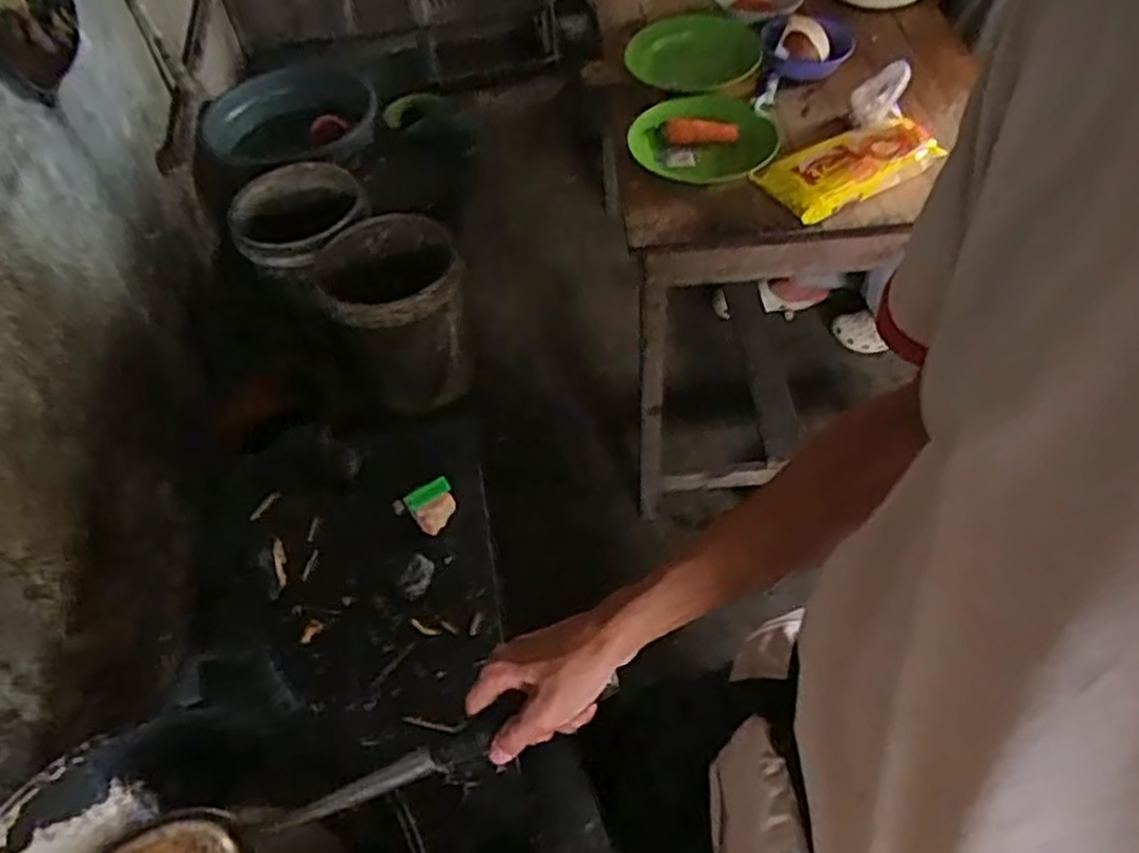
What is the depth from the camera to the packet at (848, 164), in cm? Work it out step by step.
Edges: (777, 202), (926, 129)
Real size parallel to the image plane ≈ 22.3 cm
Size in the image = √((926 − 777)² + (202 − 129)²) = 166 px
Focal length ≈ 800 px
Distance from the camera = focal length × real size / size in the image = 800 × 22.3 / 166 = 107.5 cm
